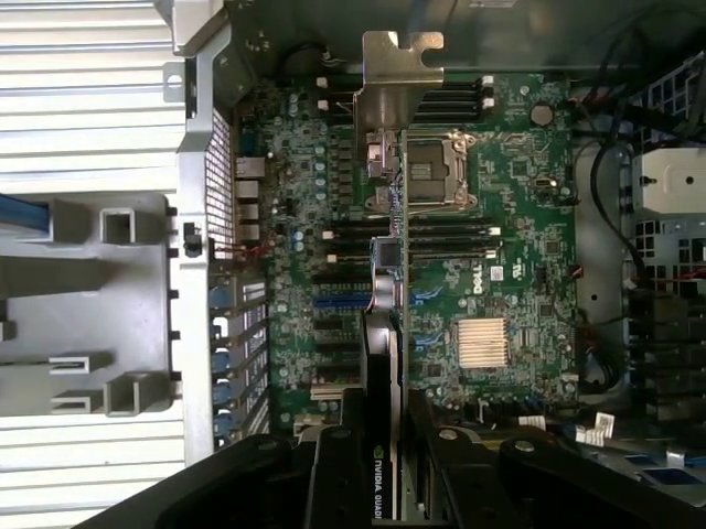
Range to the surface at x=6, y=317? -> roughly 40.2 cm
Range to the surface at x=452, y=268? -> roughly 39.8 cm
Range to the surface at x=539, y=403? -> roughly 39.7 cm
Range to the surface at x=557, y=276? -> roughly 40.2 cm
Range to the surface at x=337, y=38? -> roughly 34.3 cm
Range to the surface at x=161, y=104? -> roughly 41.2 cm
